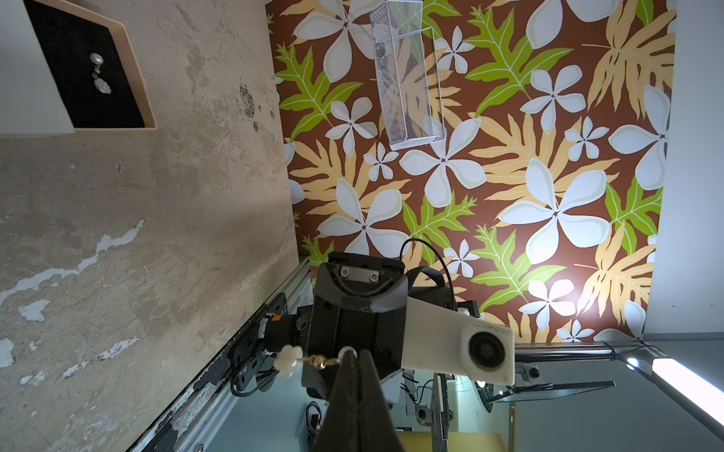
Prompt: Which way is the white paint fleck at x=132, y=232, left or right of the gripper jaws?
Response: Left.

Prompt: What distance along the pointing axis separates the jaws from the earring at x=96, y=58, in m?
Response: 0.190 m.

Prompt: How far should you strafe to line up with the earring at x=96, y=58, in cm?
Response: 22.5 cm to the left.

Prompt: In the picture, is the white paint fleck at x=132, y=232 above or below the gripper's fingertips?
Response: Above.

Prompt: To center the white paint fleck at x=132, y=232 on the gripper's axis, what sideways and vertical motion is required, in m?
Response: 0.233 m to the left, then 0.038 m down.

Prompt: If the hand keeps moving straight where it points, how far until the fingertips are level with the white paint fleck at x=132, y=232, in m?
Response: 0.165 m.

